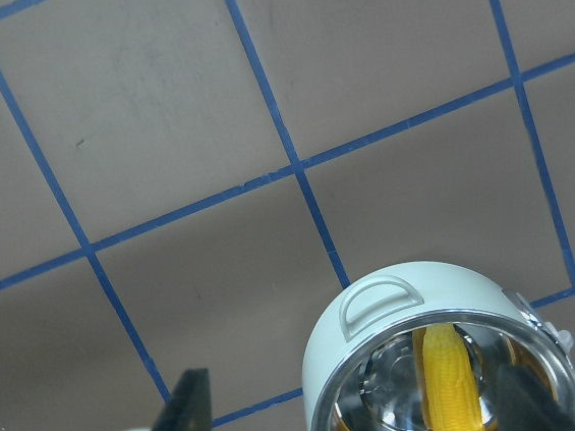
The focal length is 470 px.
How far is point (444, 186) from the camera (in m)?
0.491
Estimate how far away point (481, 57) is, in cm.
46.5
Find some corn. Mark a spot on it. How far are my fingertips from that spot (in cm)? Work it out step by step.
Where the fingertips would meet: pixel (349, 377), depth: about 16.0 cm
Corn: pixel (454, 405), depth: about 43.9 cm
Forward = object depth - fingertip depth = 43.9 - 16.0 = 27.9 cm
Right of the fingertips: about 11.8 cm
Down from the fingertips: about 12.7 cm
Total distance = sqrt(forward^2 + right^2 + down^2) = sqrt(27.9^2 + 11.8^2 + 12.7^2) = 32.8 cm
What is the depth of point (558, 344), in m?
0.399
